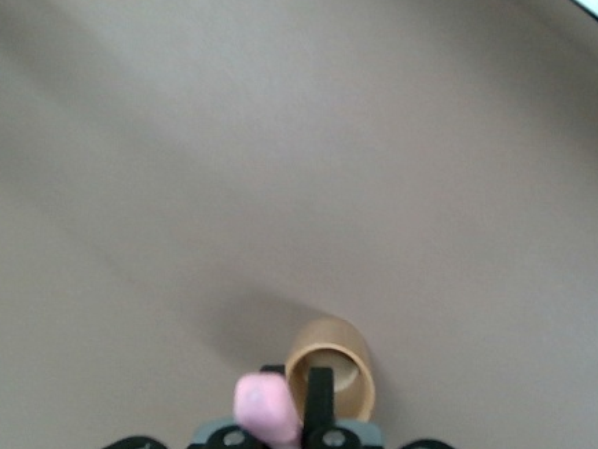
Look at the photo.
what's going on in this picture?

a gripper is over a plain greyish surface, right by a tan hollow cylinder and a rounded pink object.

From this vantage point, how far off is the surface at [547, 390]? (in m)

approximately 0.550 m

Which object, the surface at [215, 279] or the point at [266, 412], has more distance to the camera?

the surface at [215, 279]

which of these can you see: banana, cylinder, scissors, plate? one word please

cylinder

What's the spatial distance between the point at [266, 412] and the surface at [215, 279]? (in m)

approximately 0.458 m

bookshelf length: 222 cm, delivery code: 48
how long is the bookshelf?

222 cm

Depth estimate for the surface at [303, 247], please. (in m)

approximately 0.566 m

